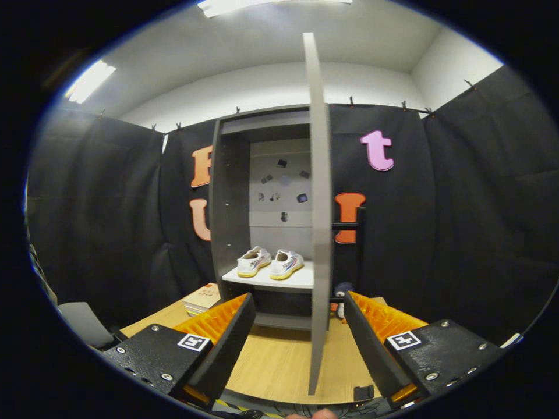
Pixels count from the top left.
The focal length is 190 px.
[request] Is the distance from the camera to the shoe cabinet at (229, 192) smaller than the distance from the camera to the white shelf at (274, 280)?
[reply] No.
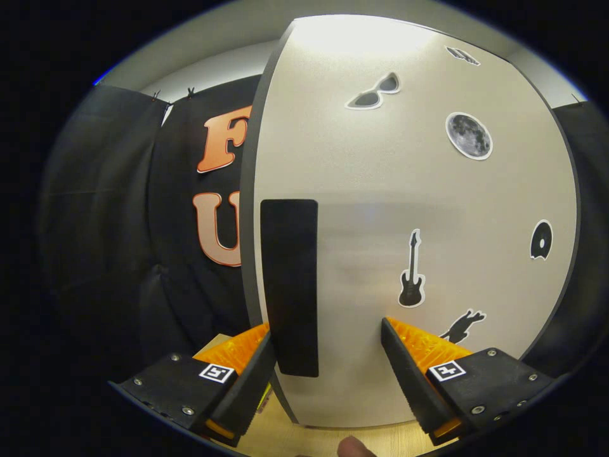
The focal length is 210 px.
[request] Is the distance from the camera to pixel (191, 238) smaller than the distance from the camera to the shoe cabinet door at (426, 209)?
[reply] No.
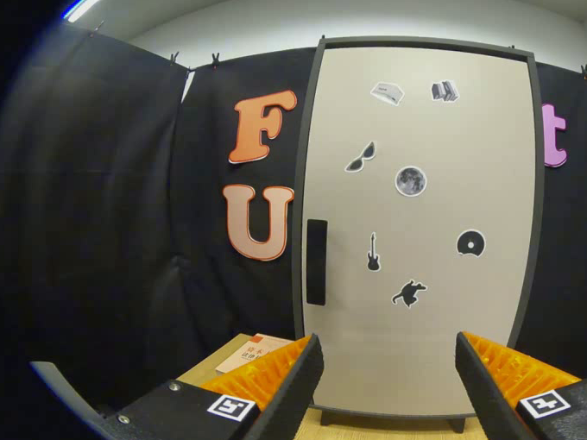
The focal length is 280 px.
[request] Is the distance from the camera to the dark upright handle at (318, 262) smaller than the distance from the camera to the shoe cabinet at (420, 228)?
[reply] No.
